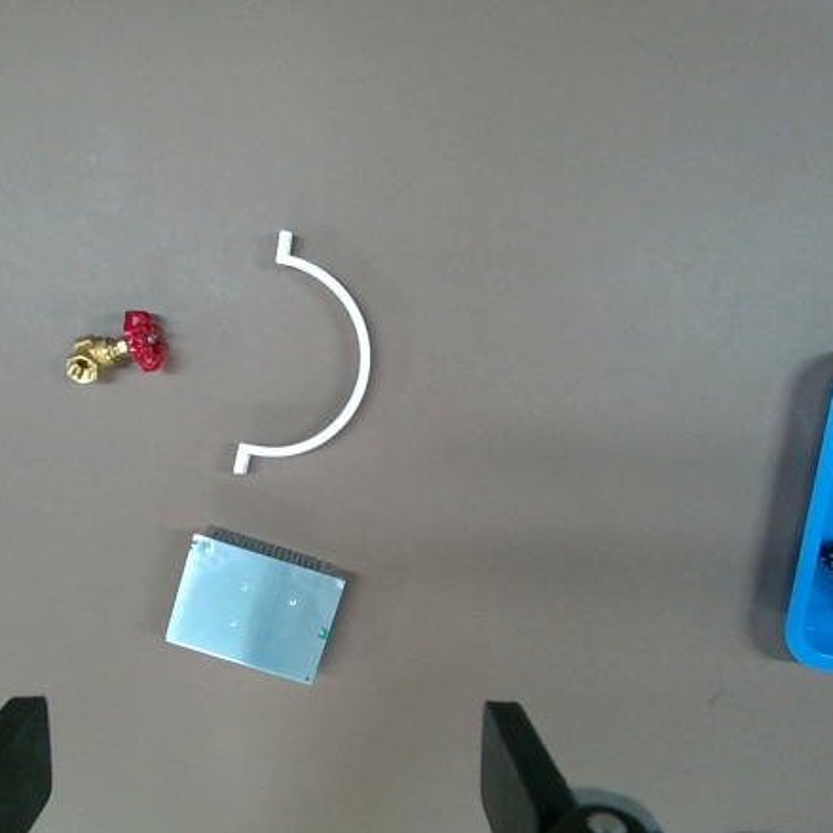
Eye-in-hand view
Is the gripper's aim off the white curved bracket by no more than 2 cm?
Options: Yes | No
No
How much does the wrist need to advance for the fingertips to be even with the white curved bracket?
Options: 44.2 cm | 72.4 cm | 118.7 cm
44.2 cm
